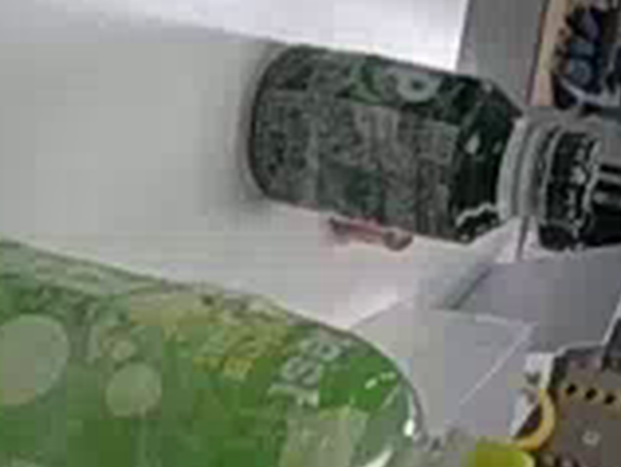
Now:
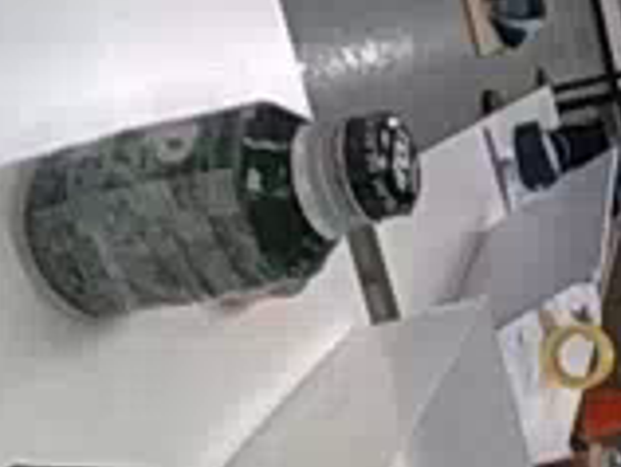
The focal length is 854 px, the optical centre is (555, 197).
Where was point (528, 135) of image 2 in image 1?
hidden
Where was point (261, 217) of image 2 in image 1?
[467, 178]
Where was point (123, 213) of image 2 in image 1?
[343, 122]
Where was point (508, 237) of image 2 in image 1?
[510, 281]
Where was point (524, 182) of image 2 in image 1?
[542, 237]
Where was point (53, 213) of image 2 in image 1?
[287, 96]
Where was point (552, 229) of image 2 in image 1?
[551, 290]
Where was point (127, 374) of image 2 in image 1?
[255, 256]
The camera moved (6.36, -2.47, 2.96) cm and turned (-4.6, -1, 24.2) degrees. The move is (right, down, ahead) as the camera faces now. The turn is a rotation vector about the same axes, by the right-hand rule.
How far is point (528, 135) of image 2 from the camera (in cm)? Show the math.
In image 1: hidden, so can't triangulate
Depth by eye ≈ 154.3 cm
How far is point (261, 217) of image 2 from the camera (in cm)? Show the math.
In image 1: (467, 178)
Lens distortion: small
With the camera's turn undone = (467, 178) rotated by (4.6, 1, -24.2) degrees = (467, 146)
Disparity in x = 467 - 261 = 206 px
Pixels from centre = 467 - 555 = -88 px
Depth = (focal length · move right - pixels from centre · move ahead) / disparity = (854 · 6.36 - (-88) · 2.96) / 206 = (5431.44 - (-260.48)) / 206 = 5691.92 / 206 = 27.6 cm
